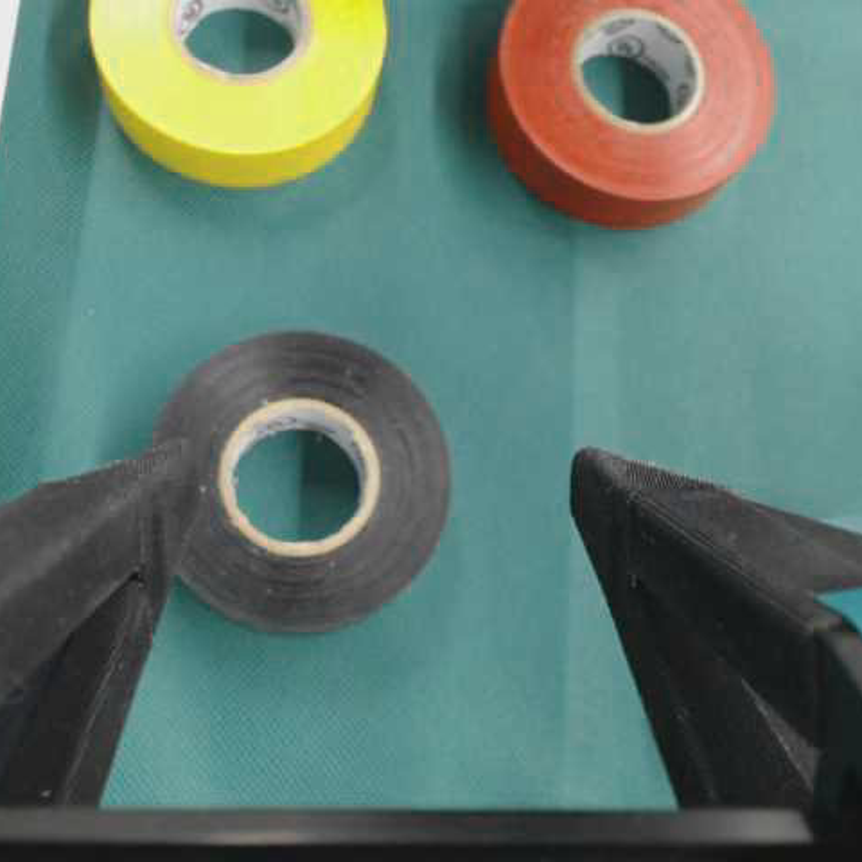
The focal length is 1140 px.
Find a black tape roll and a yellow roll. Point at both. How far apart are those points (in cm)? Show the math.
Black tape roll: at (288, 381), depth: about 26.2 cm
Yellow roll: at (216, 126), depth: about 27.6 cm
Offset across the image: about 6.5 cm
Depth offset = 27.6 - 26.2 = 1.4 cm
Straight-line distance = sqrt(offset across the image^2 + depth offset^2) = sqrt(6.5^2 + 1.4^2) = 6.6 cm
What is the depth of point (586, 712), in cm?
26.8
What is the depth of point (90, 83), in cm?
29.5
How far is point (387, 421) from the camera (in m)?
0.262
